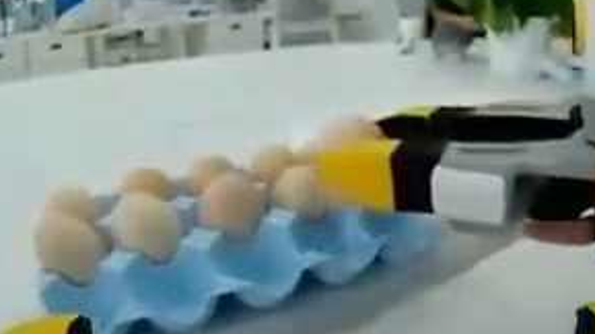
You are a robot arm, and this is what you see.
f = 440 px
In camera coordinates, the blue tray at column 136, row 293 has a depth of 19 cm.
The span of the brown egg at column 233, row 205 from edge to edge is 4 cm.
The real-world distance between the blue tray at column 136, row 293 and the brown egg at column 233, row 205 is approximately 8 cm.
